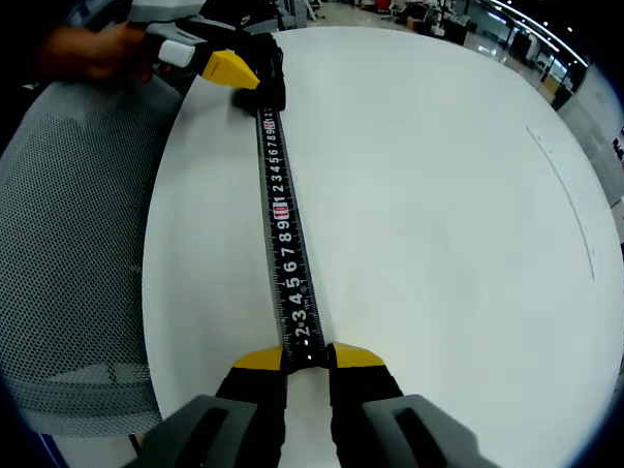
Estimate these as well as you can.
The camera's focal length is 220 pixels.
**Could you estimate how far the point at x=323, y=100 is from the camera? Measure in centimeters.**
Approx. 21.5 centimeters

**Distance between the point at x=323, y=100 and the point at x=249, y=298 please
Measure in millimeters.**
Approx. 217 millimeters

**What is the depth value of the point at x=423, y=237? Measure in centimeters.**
Approx. 14.7 centimeters

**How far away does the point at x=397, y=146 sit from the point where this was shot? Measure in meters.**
Approx. 0.182 meters

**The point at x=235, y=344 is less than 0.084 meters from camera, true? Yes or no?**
No

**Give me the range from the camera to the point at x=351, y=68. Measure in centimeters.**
Approx. 25.1 centimeters

